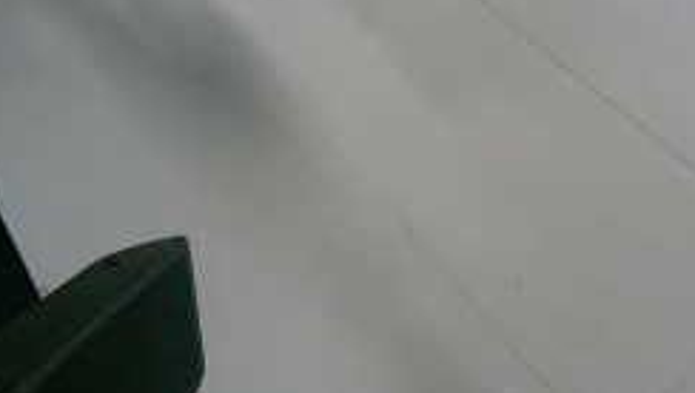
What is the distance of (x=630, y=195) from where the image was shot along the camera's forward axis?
202mm

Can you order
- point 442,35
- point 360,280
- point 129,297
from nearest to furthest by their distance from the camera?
point 129,297
point 360,280
point 442,35

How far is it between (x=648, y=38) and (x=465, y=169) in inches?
3.84

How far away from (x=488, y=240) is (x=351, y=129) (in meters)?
0.070

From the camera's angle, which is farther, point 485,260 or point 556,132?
point 556,132

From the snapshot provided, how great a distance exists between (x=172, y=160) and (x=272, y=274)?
0.216 ft

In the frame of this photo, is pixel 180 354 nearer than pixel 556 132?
Yes

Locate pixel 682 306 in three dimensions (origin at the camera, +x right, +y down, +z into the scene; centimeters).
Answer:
(10.4, 3.4, 17.8)

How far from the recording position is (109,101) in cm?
26.9

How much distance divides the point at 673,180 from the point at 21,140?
0.813 ft

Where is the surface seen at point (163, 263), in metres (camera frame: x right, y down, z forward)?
(-0.024, 0.009, 0.086)

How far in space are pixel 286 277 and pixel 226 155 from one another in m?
0.059

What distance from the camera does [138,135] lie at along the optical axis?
257 millimetres

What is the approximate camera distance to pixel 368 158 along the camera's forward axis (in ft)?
0.756

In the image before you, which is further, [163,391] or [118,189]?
[118,189]

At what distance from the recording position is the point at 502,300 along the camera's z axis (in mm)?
191

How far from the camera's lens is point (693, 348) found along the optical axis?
17.0 centimetres

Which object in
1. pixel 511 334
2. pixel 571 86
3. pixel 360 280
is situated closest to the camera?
pixel 511 334

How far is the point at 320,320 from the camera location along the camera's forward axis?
0.200m

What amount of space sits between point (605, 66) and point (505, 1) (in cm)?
5.5

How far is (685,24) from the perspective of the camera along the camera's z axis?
23.8cm

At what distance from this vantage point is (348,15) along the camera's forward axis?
274mm

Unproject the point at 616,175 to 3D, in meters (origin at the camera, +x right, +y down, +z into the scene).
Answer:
(0.095, -0.008, 0.207)
